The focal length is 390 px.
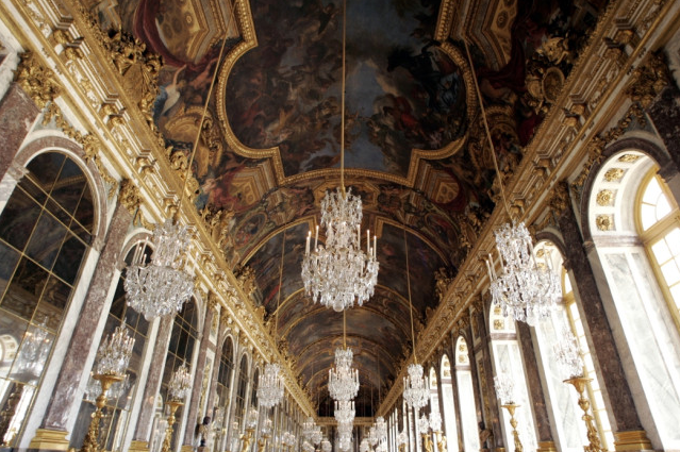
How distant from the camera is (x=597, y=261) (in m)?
6.11

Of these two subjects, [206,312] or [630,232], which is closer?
[630,232]

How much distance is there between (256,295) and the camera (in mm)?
17080

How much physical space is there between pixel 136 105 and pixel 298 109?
446 cm

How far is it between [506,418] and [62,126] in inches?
443

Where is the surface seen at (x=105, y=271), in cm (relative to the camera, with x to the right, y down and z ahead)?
(-384, 75, 640)

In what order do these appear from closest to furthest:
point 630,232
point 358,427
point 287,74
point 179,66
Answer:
point 630,232 → point 179,66 → point 287,74 → point 358,427

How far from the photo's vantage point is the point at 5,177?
4586 mm

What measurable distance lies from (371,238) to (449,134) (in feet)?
23.3

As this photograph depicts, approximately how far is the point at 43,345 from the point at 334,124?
8543mm

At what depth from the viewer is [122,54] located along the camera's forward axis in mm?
6526

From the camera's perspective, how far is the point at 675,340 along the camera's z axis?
550 cm

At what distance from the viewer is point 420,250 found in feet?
51.5

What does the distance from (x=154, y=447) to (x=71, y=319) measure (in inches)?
153

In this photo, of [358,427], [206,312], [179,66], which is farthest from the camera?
[358,427]

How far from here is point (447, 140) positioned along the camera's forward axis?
34.2 feet

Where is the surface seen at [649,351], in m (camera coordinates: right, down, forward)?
(4.29, 1.74, 5.44)

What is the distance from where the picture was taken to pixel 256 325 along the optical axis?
1714 cm

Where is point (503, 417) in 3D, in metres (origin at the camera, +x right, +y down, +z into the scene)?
(4.18, 4.89, 9.97)

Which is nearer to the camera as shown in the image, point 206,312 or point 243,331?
point 206,312

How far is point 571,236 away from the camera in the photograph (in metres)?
6.74

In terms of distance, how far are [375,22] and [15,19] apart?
636cm

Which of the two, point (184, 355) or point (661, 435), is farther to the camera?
point (184, 355)
